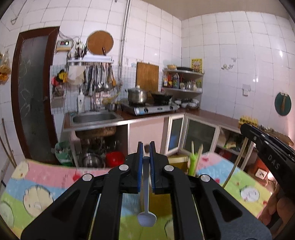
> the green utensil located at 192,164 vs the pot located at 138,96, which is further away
The pot
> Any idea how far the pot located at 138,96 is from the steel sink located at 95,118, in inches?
About 21.6 in
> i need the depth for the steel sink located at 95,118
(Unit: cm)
About 112.0 cm
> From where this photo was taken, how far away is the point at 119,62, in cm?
About 144.6 cm
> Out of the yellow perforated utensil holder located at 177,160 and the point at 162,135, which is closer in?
The yellow perforated utensil holder located at 177,160
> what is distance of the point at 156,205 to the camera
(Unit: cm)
About 22.9 cm
